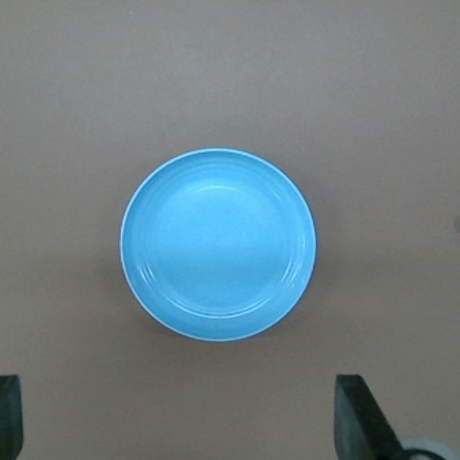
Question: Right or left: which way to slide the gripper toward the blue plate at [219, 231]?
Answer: right

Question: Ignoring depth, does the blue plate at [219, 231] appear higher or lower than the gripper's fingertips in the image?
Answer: higher

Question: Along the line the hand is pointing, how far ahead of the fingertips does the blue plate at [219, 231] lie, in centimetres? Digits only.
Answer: 39.2

